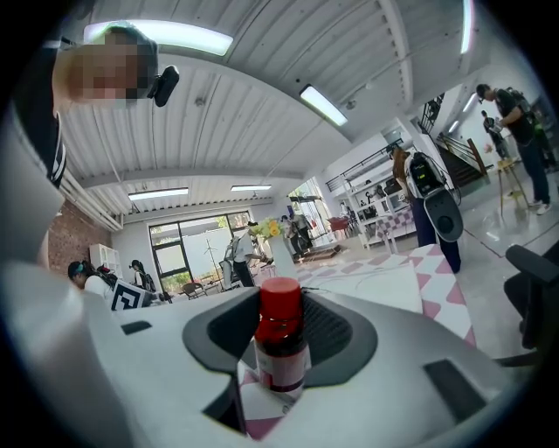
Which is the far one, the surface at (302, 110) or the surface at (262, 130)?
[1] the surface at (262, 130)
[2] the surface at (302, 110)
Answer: 1
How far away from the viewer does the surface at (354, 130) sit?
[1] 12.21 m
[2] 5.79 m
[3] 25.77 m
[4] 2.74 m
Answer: 4
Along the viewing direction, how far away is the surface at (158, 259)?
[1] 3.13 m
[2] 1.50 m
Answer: 1
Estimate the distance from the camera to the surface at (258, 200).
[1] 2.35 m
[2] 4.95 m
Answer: 2
